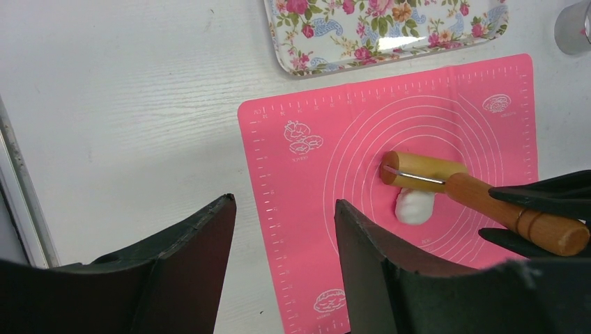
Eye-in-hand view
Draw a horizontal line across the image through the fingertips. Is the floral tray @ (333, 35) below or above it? The floral tray @ (333, 35) appears above the fingertips in the image.
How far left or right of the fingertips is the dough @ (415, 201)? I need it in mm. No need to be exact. For the dough @ (415, 201): 149 mm to the right.
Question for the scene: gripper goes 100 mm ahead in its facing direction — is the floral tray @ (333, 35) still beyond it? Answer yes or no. yes
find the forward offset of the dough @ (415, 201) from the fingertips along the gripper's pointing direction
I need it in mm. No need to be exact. It's 119 mm.
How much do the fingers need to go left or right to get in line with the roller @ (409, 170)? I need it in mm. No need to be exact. Just about 131 mm to the right.
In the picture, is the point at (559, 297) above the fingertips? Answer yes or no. No.
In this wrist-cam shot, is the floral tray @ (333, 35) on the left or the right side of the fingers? Right, as far as I can tell.
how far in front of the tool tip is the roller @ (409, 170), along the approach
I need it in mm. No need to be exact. 131 mm forward.
